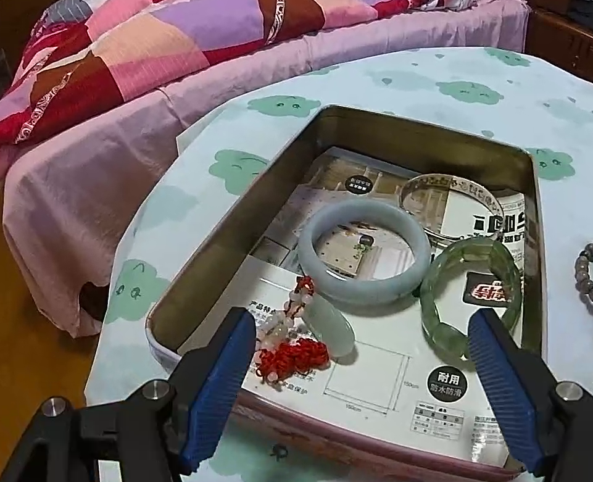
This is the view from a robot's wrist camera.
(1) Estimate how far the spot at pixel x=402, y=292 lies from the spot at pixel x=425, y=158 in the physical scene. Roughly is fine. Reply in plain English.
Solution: Just about 113 mm.
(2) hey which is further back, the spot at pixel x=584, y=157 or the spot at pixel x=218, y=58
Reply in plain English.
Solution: The spot at pixel x=218, y=58 is deeper.
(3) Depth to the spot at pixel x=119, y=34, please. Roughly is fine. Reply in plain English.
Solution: 710 mm.
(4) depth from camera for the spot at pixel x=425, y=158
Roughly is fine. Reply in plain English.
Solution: I'd estimate 249 mm.
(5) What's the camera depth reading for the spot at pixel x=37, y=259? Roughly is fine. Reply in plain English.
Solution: Roughly 677 mm.
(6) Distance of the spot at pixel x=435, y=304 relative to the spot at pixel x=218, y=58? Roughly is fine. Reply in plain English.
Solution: Looks like 774 mm.
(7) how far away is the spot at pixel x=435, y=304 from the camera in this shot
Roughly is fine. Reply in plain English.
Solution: Close to 189 mm.
